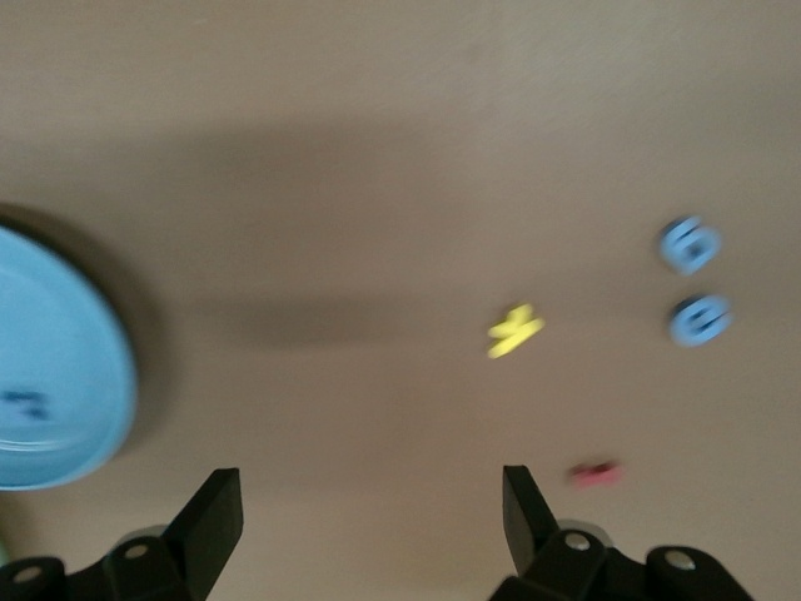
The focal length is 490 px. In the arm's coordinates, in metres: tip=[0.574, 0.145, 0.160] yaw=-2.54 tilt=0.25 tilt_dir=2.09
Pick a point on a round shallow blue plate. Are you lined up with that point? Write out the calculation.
Round shallow blue plate: pixel (68, 369)
Spot straight below the gripper: (388, 303)
Error right in the picture ~ -0.219 m
Error up in the picture ~ -0.042 m
Picture right, in the arm's axes = (cos(yaw), sin(yaw)) = (cos(-2.54), sin(-2.54)) = (-0.824, -0.566)
Picture up, in the arm's axes = (-sin(yaw), cos(yaw)) = (0.566, -0.824)
Move = error right * picture right + error up * picture up = -0.219 * (-0.824, -0.566) + (-0.042) * (0.566, -0.824) = (0.157, 0.159) m
Goal = tip + move = (0.574, 0.145) + (0.157, 0.159) = (0.731, 0.304) m
Distance to move = sqrt(0.157**2 + 0.159**2) = 0.223 m
Lined up (within 0.02 m)? 0.223 >= 0.02, so no
